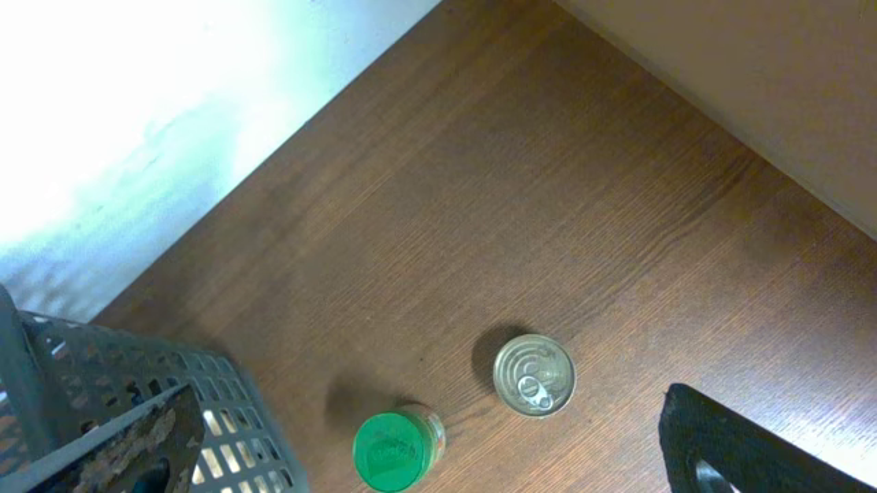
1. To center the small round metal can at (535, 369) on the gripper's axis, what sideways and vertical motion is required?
0.09 m right, 0.21 m down.
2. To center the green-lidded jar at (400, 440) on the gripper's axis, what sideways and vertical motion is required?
0.03 m left, 0.24 m down.
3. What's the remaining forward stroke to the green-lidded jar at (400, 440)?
0.20 m.
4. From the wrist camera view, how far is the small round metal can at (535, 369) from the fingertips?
0.35 m.
